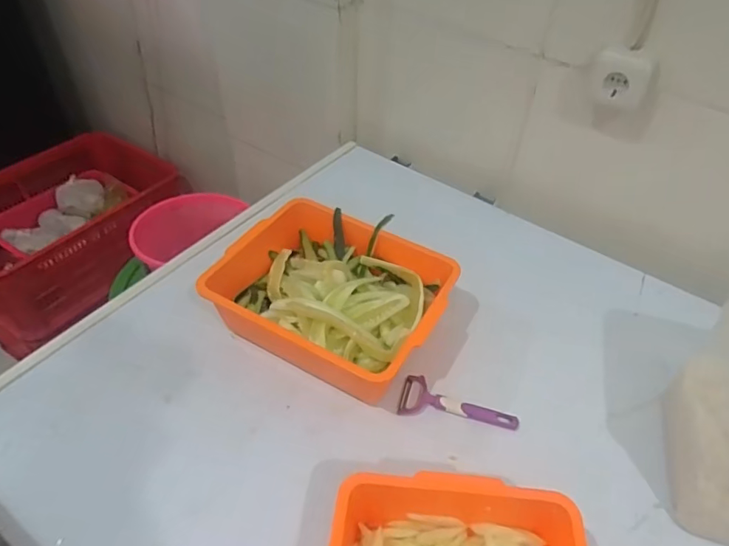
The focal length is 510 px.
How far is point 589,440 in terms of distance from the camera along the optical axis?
2.109ft

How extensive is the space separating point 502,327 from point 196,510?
0.485 metres

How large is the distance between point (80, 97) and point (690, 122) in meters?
1.985

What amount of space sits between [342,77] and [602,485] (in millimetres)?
899

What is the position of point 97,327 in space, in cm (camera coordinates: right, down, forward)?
(-38.3, 8.0, 76.7)

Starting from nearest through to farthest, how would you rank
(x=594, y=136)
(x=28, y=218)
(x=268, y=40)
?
(x=594, y=136), (x=268, y=40), (x=28, y=218)

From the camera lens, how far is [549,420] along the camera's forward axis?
0.664 metres

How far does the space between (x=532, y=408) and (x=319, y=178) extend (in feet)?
1.983

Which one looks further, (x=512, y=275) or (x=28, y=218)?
(x=28, y=218)

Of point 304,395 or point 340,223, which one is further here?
point 340,223

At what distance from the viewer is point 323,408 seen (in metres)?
0.670

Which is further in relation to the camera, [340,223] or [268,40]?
[268,40]

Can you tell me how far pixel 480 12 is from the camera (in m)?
0.885

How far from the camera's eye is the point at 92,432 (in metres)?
0.651

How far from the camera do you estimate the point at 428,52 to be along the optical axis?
0.996 meters

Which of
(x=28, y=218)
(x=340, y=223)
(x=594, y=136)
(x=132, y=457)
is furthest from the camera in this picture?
(x=28, y=218)

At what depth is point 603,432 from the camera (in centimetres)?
65.4

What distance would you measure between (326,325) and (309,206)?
24.2cm

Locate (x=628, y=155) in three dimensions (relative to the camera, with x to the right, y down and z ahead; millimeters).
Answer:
(466, -207, 869)

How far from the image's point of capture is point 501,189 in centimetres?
104.7

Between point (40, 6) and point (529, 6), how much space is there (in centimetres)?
162.3

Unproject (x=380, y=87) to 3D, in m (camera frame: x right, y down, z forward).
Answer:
(0.038, -0.406, 1.114)

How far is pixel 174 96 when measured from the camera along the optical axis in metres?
1.620
